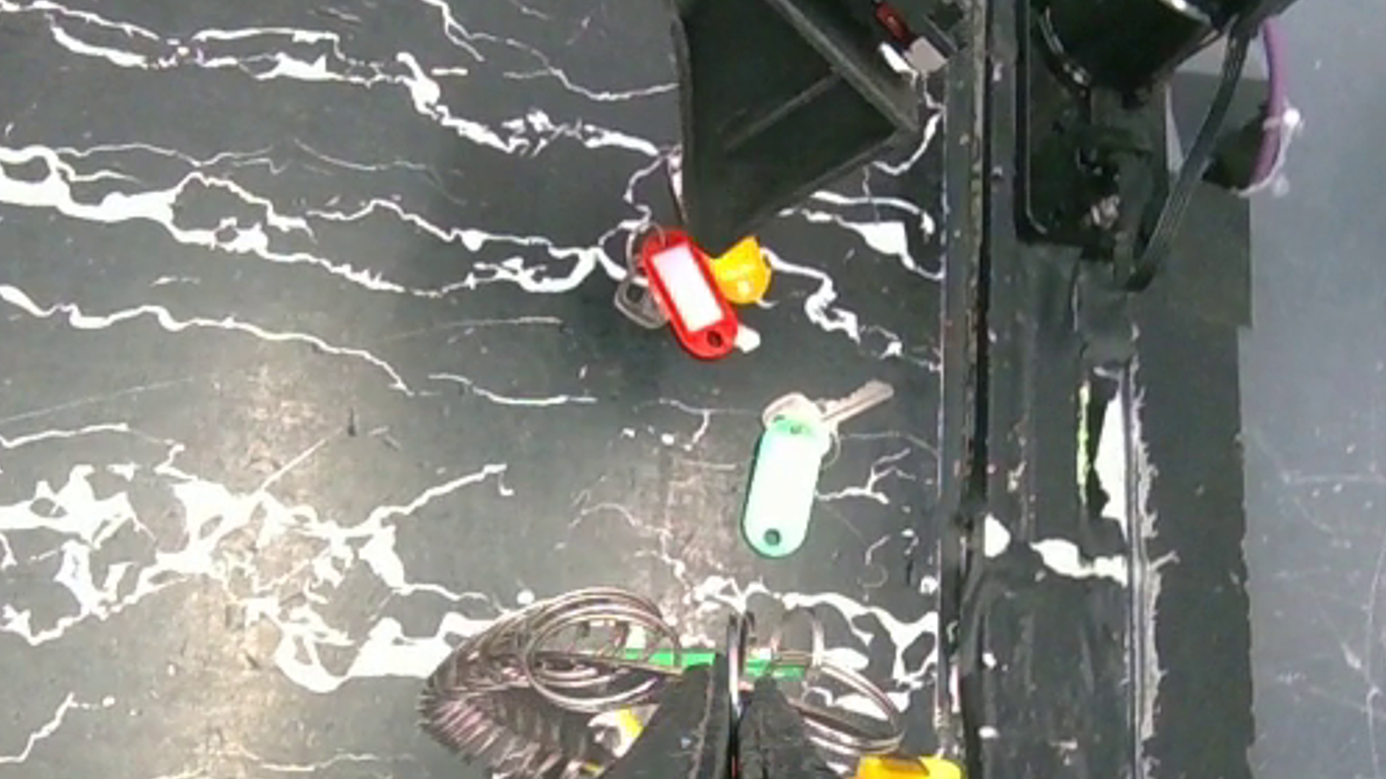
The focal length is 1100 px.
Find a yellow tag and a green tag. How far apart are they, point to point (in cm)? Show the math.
Yellow tag: at (750, 276), depth: about 39.1 cm
Green tag: at (789, 463), depth: about 37.6 cm
Offset across the image: about 6.9 cm
Depth offset = 39.1 - 37.6 = 1.5 cm
Total distance = sqrt(offset across the image^2 + depth offset^2) = sqrt(6.9^2 + 1.5^2) = 7.1 cm
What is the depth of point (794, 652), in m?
0.366
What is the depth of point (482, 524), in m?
0.345
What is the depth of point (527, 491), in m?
0.351
